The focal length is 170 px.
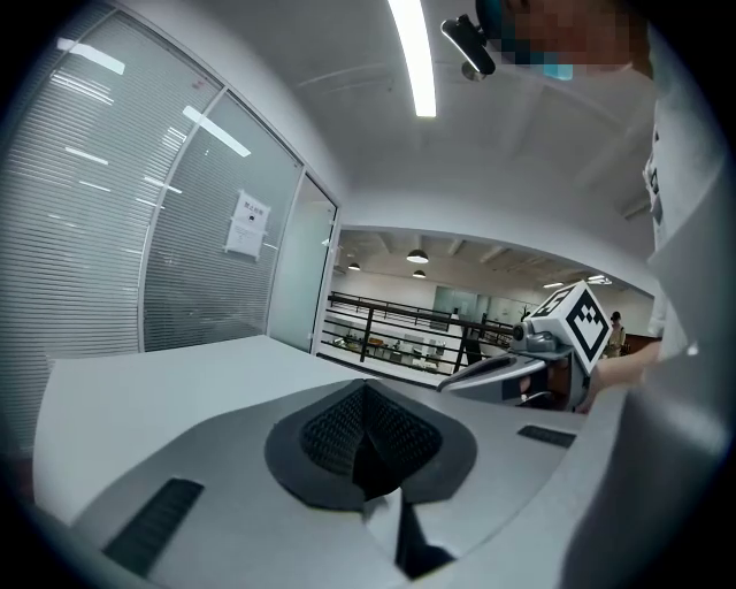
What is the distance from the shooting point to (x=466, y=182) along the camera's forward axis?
205.5 centimetres

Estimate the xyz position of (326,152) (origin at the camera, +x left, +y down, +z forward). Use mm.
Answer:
(491, -1805, 1809)

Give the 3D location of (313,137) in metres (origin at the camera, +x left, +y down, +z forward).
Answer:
(0.589, -1.802, 1.538)

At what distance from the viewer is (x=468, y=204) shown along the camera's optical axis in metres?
2.046

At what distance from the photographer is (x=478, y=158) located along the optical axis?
1971 mm

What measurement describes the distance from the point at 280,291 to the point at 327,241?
42.09 inches

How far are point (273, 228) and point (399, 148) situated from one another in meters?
2.494

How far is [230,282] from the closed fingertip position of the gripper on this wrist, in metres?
1.445

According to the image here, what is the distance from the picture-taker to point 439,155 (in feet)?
7.105

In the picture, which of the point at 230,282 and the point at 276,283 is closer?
the point at 230,282

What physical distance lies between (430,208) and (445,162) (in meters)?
0.881

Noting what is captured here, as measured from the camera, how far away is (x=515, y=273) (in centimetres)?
494.5

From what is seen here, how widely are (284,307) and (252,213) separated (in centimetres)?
103.0

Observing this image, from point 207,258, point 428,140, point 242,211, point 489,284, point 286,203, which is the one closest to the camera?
point 207,258

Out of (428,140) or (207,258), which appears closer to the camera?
(207,258)

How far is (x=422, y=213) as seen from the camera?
2237 millimetres

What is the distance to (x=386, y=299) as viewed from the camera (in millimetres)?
5982

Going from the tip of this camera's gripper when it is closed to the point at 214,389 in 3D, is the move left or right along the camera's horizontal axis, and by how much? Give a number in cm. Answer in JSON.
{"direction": "left", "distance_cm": 44.0}

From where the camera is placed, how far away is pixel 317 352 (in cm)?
258.0

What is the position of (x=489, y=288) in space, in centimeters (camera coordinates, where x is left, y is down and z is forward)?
(-433.8, -21.2, 527.3)

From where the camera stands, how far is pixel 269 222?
136.4cm

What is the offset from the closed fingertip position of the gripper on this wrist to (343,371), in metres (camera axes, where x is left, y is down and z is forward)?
(0.102, 0.282, 0.605)

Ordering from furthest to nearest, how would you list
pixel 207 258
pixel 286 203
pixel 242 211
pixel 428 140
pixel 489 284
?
pixel 489 284 > pixel 428 140 > pixel 286 203 > pixel 242 211 > pixel 207 258

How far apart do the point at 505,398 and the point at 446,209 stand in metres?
2.603

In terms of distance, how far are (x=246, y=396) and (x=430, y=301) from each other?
5.889 metres

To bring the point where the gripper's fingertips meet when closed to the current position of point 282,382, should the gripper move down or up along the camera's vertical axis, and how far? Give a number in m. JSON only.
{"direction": "down", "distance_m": 0.250}

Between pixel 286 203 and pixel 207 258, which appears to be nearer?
pixel 207 258
